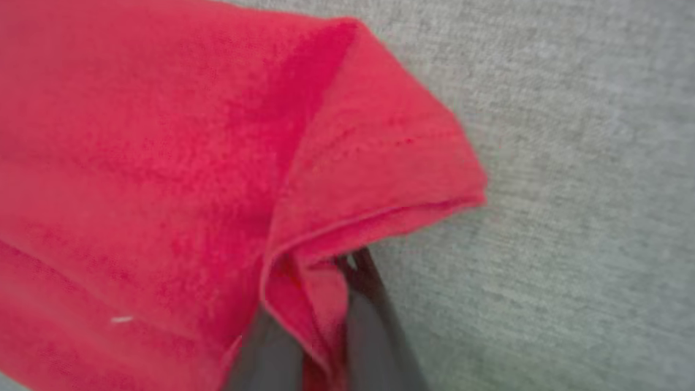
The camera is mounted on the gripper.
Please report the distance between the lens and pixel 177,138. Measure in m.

Roughly 0.102 metres from the viewpoint.

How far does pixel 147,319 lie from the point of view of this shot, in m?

0.109 metres.

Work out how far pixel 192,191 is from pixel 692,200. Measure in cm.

Looks like 12.2 centimetres.

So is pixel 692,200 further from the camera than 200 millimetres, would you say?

no

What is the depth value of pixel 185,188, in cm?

Pixel 185,188 sits about 10.3 centimetres away.

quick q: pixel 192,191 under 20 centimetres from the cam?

yes

